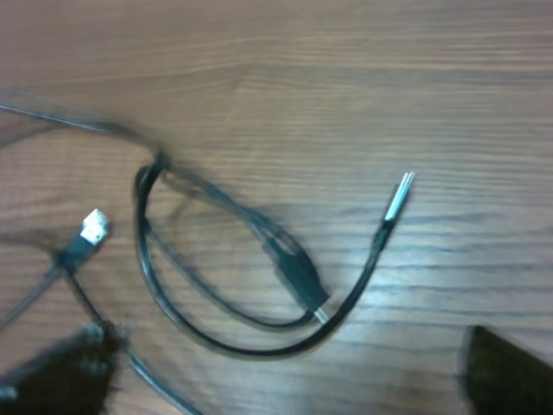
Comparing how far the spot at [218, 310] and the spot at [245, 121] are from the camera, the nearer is the spot at [218, 310].
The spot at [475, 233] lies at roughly 19.0 centimetres from the camera.
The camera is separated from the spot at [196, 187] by 24.6 centimetres.
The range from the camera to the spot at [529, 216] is 18.5 centimetres.
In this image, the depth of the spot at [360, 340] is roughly 19.1 centimetres.
